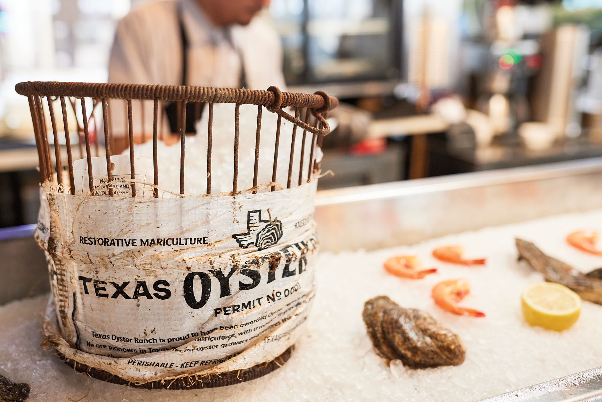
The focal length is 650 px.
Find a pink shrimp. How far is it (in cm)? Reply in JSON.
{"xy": [454, 296], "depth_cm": 72.2}
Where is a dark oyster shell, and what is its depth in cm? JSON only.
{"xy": [410, 335], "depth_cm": 61.0}
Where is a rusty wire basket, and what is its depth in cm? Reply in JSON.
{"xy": [160, 98], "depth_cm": 49.5}
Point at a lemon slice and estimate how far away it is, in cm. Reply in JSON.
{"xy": [550, 305], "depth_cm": 68.1}
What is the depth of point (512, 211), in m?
1.001
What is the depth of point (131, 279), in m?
0.537
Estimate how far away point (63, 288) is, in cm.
56.5
